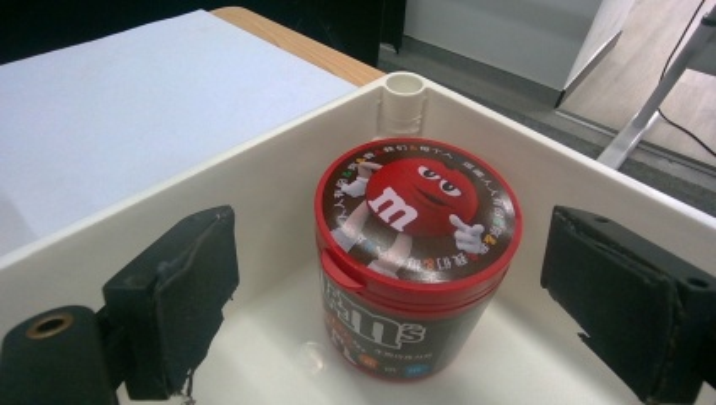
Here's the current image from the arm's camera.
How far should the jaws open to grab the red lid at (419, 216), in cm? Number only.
6
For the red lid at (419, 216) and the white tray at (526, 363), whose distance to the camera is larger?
white tray
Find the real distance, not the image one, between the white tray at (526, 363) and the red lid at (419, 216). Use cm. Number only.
9
